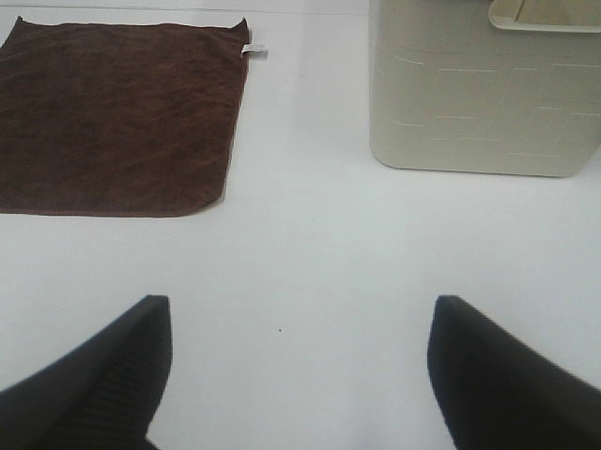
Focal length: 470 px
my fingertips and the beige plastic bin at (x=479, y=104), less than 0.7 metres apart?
Yes
